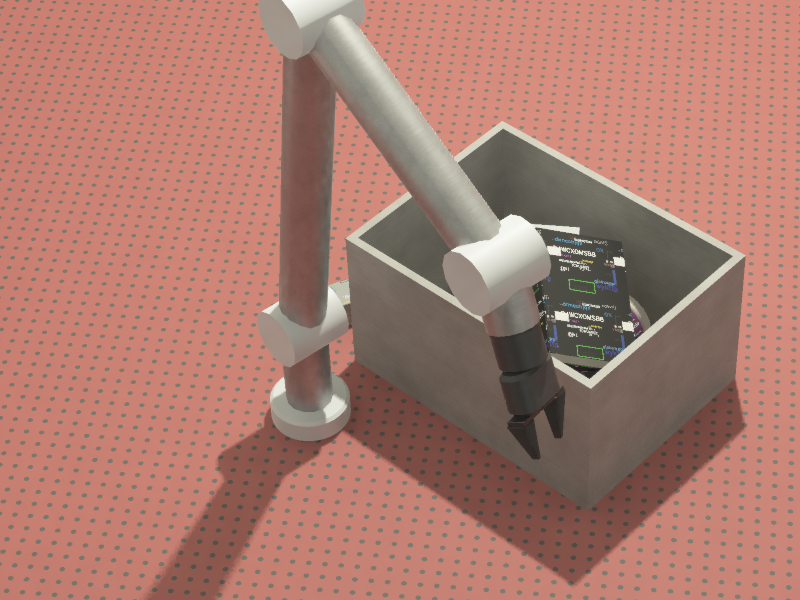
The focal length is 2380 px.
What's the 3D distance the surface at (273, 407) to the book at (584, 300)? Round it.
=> Around 0.4 metres, point to point.
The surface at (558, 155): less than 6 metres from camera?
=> yep
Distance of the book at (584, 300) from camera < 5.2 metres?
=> yep
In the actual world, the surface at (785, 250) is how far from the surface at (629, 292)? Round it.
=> I'd say 0.3 metres.
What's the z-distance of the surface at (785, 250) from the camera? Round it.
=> It's about 3.3 metres away.
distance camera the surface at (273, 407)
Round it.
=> I'd estimate 3.0 metres.
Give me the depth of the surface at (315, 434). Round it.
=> Looks like 3.0 metres.
